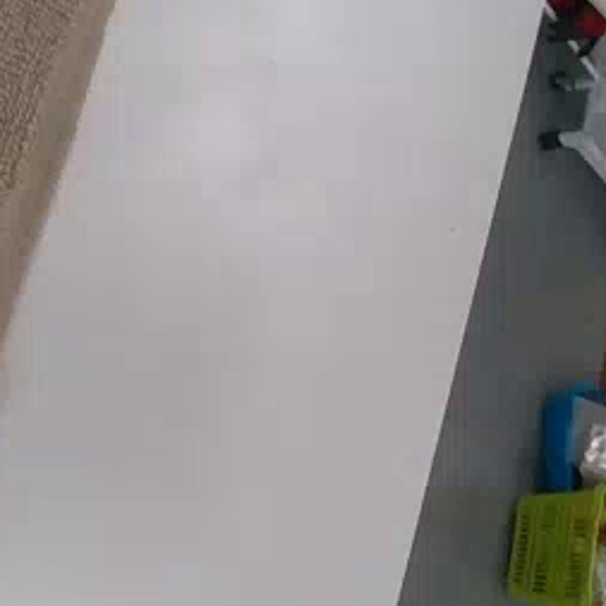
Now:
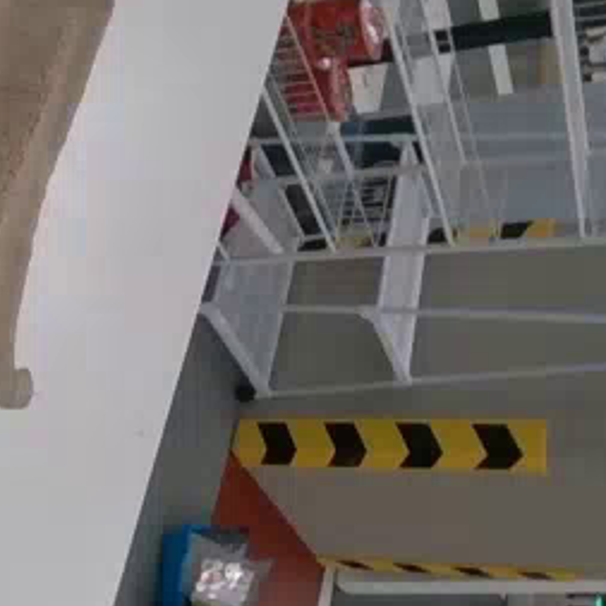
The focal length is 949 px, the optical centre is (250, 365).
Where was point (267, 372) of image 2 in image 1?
out of view
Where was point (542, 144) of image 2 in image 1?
out of view
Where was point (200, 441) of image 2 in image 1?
[579, 294]
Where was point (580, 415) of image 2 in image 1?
out of view
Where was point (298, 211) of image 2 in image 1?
out of view
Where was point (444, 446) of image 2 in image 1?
out of view
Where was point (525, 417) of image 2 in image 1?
out of view
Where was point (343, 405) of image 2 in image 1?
out of view
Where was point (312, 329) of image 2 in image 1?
out of view
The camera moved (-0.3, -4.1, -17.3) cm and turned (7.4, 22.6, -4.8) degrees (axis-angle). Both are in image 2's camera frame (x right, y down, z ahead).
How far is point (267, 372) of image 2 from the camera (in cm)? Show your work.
Same point in image 1: out of view, so can't triangulate
Depth ≈ 250.3 cm
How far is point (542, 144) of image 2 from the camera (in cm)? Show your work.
Same point in image 1: out of view, so can't triangulate
Depth ≈ 253.2 cm
